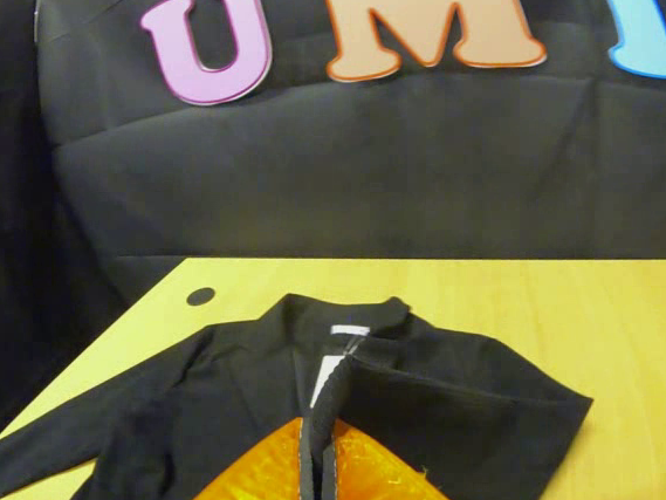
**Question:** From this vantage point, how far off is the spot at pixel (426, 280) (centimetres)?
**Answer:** about 56.2 cm

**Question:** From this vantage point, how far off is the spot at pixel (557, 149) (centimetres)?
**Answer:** about 53.8 cm

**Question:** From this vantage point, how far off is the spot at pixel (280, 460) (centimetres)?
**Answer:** about 10.2 cm

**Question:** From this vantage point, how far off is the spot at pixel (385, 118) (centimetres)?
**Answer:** about 60.2 cm

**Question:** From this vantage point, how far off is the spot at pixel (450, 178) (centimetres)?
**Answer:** about 61.6 cm

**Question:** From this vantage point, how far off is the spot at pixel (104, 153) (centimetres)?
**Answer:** about 76.9 cm

